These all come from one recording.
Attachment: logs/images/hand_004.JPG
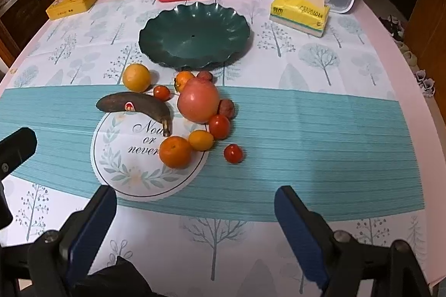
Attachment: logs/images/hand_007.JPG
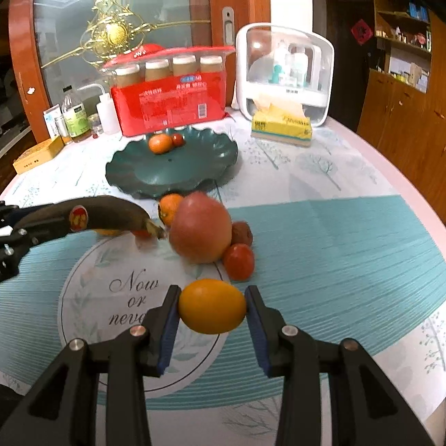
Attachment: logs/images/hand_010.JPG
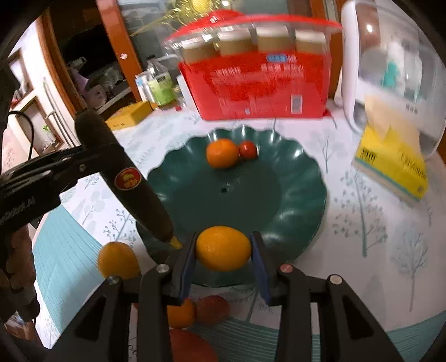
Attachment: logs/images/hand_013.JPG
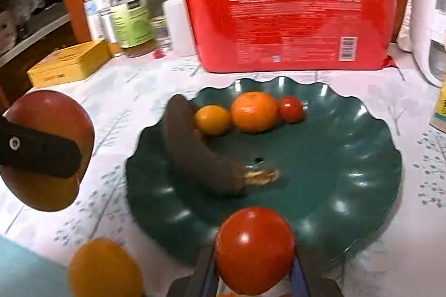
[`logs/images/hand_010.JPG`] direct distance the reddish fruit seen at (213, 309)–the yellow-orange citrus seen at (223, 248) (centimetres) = 6.9
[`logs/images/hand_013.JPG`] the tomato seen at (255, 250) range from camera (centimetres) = 10.2
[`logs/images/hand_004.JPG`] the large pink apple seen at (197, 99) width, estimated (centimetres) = 6.1
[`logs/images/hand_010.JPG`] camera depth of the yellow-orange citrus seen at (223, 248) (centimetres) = 9.9
